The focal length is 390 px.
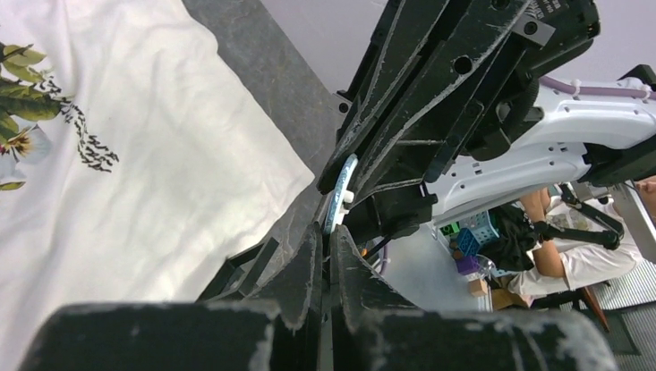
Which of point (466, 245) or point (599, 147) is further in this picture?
point (466, 245)

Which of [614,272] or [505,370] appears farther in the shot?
[614,272]

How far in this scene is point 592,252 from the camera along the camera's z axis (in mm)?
1501

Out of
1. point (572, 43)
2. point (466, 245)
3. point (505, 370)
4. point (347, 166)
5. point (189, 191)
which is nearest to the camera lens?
point (505, 370)

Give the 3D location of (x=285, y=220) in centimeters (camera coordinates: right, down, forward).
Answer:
(-5.4, 4.4, 49.1)

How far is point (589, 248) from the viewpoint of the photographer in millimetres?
1509

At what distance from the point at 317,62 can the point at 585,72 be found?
0.480m

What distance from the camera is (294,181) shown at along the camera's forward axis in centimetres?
53.5

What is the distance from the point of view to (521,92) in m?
0.294

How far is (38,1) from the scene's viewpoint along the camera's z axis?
1.124 ft

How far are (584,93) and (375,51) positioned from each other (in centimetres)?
26.3

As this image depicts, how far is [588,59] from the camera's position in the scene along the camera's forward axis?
646 millimetres

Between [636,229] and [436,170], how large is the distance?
1004mm

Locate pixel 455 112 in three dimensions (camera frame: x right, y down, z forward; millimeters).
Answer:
(63, -37, 191)

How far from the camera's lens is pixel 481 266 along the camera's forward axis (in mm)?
917

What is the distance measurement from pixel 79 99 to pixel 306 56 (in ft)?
1.594

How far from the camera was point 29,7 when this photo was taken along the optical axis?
33.4 cm

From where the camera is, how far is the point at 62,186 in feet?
0.976

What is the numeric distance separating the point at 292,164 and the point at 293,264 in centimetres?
45.0

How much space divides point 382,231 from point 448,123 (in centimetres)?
33.0

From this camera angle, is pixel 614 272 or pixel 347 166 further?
pixel 614 272

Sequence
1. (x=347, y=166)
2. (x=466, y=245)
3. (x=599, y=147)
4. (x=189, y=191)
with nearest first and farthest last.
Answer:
(x=347, y=166)
(x=189, y=191)
(x=599, y=147)
(x=466, y=245)

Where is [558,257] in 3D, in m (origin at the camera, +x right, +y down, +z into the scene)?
(0.895, 0.279, 1.481)
